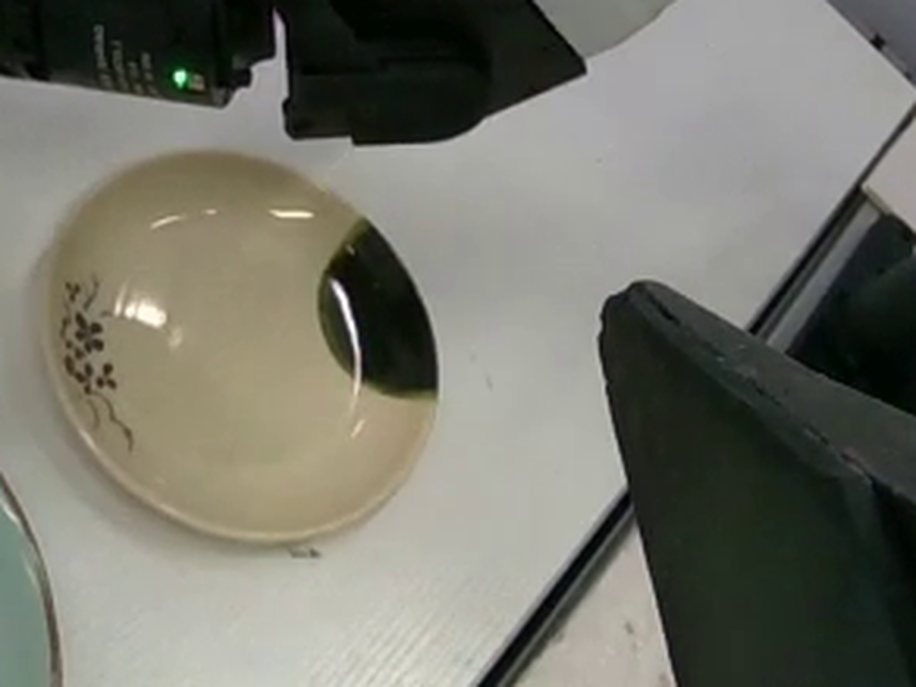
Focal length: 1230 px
[request] Would a finger opening of 9 cm be too small for the cream plate @ (236,346)?
[reply] Yes
[request] Which lateral direction should the cream plate @ (236,346) be displaced in so that it is horizontally centred in the frame, the camera remaining stationary?
[reply] Right
